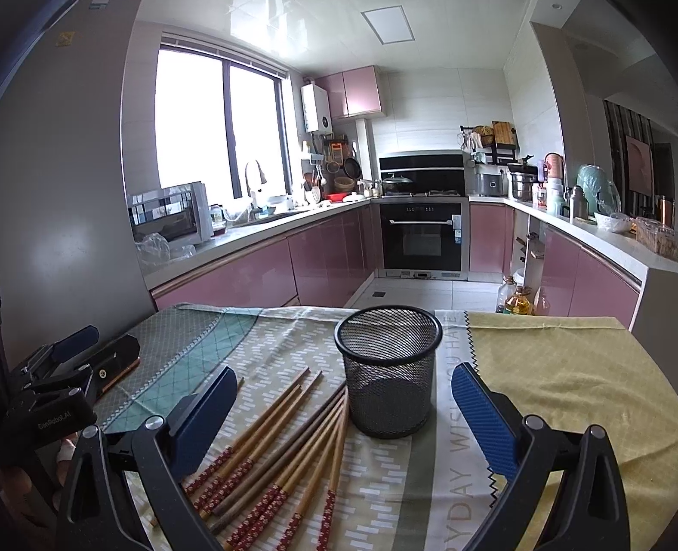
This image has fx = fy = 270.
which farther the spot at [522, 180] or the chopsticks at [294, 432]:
the spot at [522, 180]
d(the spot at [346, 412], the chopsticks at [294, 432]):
5.5 cm
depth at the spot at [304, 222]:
136.0 cm
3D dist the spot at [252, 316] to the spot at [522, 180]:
205.7 cm
